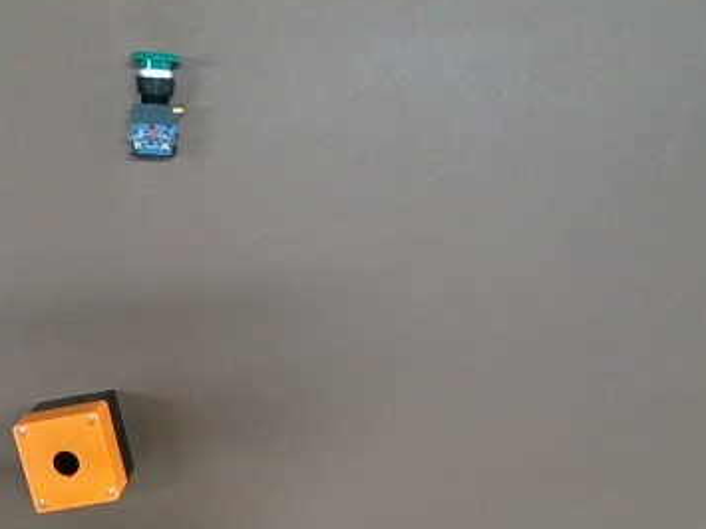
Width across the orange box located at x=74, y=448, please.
84 mm

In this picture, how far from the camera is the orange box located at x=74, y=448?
622 mm.

